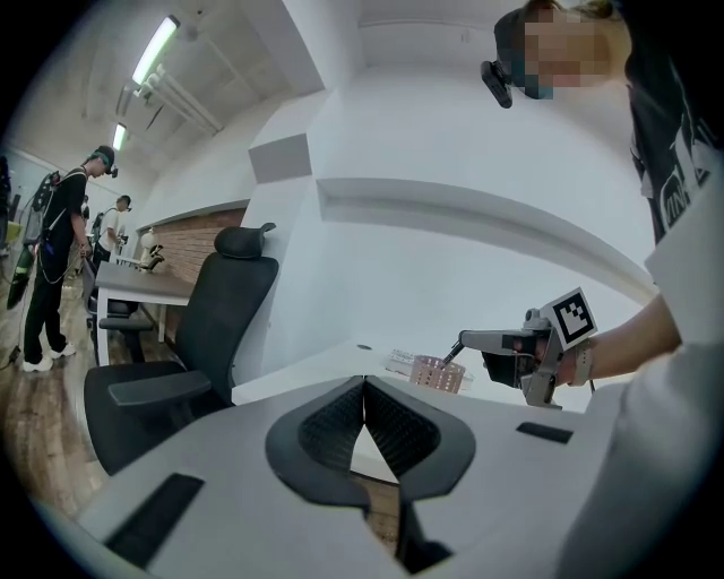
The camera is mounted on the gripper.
> Range to the spot at pixel (404, 234)? A rough figure will do.
Roughly 78 centimetres.
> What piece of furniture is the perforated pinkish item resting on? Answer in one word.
Table
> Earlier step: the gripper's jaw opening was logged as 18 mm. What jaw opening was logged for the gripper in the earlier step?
The logged jaw opening was 18 mm.
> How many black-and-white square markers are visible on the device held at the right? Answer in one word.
One
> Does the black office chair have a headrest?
Yes, it does.
> depth of the spot at (438, 373)
A rough figure will do.
Roughly 23 centimetres.
> Next: the spot at pixel (324, 207) or the spot at pixel (248, 277), which is closer to the camera?
The spot at pixel (248, 277).
